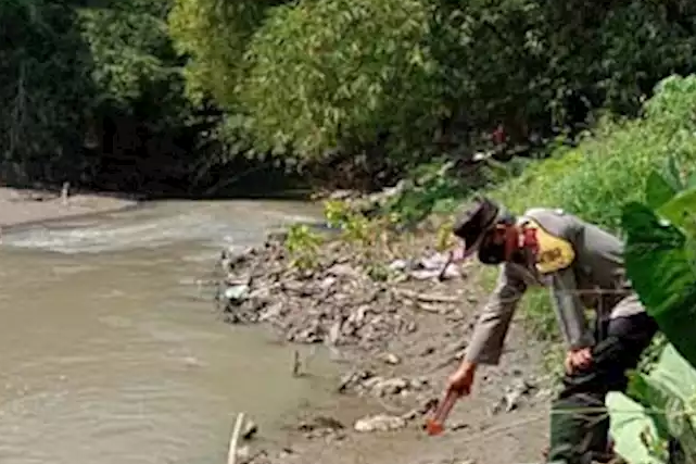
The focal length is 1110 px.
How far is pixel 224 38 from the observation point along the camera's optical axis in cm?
1732

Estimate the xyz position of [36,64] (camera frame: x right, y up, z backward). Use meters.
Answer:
(-7.15, 3.83, -25.32)

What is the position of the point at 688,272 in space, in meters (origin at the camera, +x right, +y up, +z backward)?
(0.69, -0.08, -2.29)

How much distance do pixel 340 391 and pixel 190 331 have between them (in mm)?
2498

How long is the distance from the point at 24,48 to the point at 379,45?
14.2 metres

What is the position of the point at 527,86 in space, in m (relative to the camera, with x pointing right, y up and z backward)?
(2.32, 1.88, -14.66)

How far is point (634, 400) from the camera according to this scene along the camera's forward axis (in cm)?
360

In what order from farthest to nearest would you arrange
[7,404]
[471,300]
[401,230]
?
[401,230]
[471,300]
[7,404]

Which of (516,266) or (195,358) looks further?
(195,358)

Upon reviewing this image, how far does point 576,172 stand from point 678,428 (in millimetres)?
4895

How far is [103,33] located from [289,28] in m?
12.6

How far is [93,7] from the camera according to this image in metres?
26.9

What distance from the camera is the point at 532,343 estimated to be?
22.7ft

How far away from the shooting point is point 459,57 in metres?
14.6

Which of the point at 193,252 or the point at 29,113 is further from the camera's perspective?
the point at 29,113

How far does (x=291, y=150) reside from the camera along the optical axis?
17.9 metres

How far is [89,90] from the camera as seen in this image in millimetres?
25397

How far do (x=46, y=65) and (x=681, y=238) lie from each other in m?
24.7

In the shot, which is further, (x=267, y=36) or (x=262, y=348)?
(x=267, y=36)

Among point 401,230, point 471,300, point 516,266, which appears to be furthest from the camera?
point 401,230

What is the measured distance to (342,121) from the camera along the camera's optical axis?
1418 cm

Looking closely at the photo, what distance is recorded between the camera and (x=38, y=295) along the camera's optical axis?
11.3m

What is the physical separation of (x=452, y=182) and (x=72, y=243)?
581 cm
